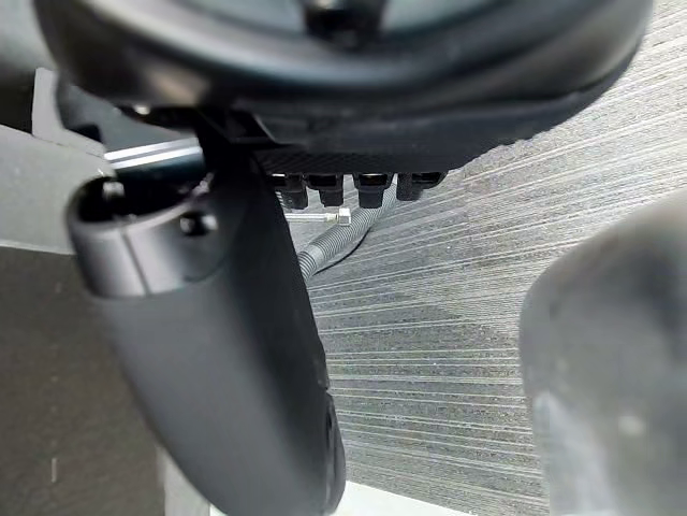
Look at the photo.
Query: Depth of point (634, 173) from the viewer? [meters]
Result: It's about 0.528 meters away.
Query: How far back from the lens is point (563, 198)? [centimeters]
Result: Maybe 58.8 centimeters.
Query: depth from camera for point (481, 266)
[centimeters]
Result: It's roughly 66.7 centimeters from the lens.
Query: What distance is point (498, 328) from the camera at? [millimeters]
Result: The camera is 643 millimeters from point (498, 328).
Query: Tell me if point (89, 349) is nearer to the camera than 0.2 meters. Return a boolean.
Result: true
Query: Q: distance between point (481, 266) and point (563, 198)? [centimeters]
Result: I'd say 18.7 centimeters.
